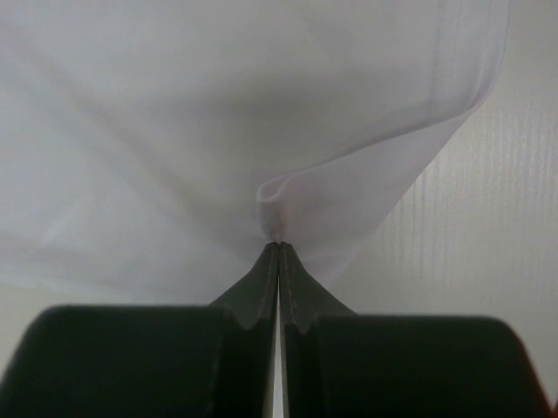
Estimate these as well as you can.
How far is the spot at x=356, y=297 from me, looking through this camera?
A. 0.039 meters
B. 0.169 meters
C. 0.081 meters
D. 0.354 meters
B.
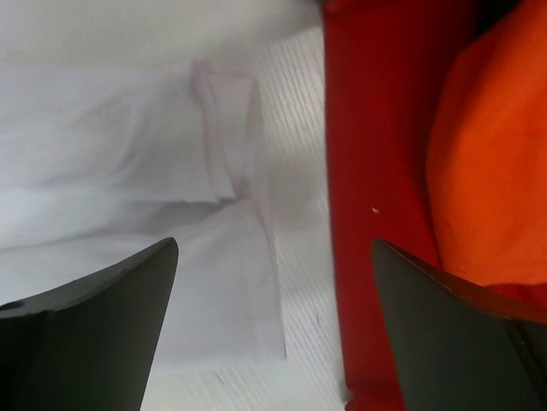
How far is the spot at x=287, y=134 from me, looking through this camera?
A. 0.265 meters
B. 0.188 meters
B.
